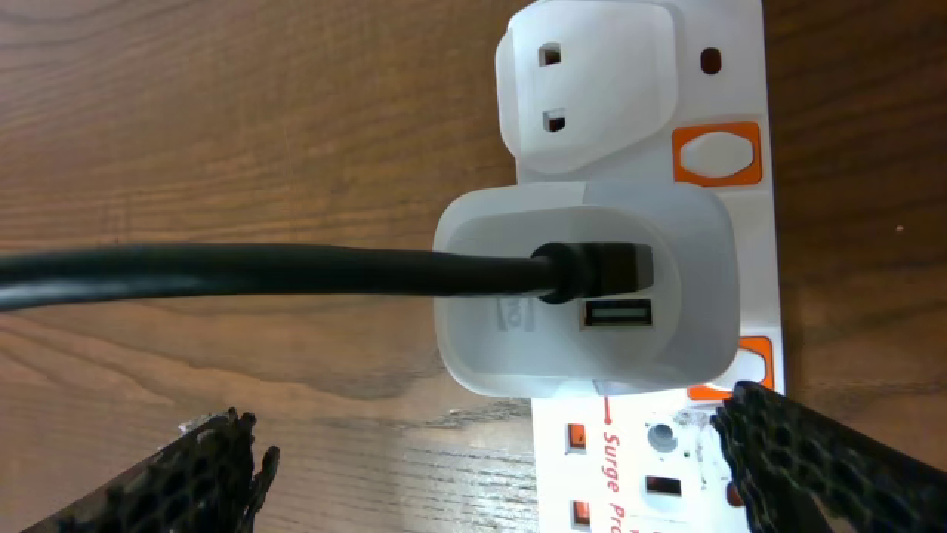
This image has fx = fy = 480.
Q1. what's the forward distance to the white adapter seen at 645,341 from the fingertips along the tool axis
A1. Roughly 0.4 in.

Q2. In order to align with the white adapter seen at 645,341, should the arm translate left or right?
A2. Should be right.

